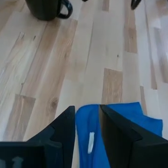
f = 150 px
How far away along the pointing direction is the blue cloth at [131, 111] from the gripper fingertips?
17.9cm
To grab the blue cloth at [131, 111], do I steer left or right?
right
